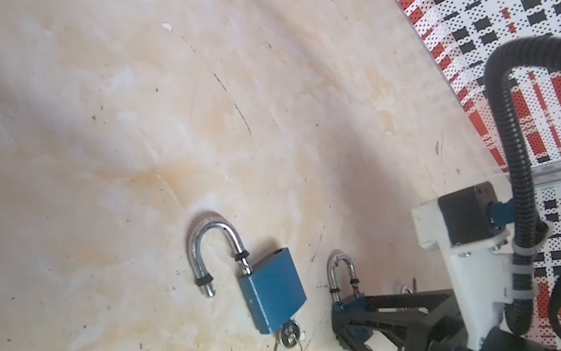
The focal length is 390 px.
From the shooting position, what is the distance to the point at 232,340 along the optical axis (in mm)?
239

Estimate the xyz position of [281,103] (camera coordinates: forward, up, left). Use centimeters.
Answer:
(33.1, 5.4, 0.0)

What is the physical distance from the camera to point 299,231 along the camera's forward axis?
0.311 meters

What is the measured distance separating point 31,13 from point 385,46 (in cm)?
41.6

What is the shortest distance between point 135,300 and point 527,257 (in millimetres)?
214

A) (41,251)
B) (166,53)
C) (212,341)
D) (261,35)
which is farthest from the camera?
(261,35)

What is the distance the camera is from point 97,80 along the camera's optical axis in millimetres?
214

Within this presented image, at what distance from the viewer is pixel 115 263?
0.197m

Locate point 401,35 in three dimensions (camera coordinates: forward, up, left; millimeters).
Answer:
(563, 178, -165)

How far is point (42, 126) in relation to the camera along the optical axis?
18.7 centimetres

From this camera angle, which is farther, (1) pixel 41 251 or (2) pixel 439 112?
(2) pixel 439 112

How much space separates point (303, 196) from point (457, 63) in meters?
0.541

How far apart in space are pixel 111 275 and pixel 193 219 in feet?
0.195

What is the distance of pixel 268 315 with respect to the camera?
24.7cm

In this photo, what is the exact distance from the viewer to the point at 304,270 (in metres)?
0.305

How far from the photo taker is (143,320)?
0.657 ft

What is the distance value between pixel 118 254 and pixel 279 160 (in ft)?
0.489

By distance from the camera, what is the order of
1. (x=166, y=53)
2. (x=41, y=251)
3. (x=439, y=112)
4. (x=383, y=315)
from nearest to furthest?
(x=41, y=251), (x=166, y=53), (x=383, y=315), (x=439, y=112)

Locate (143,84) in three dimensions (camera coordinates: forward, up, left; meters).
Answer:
(0.236, 0.050, 0.082)

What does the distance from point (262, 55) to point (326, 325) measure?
0.211 meters

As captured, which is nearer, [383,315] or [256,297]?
[256,297]

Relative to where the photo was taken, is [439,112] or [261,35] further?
[439,112]

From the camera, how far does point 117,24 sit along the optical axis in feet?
0.762
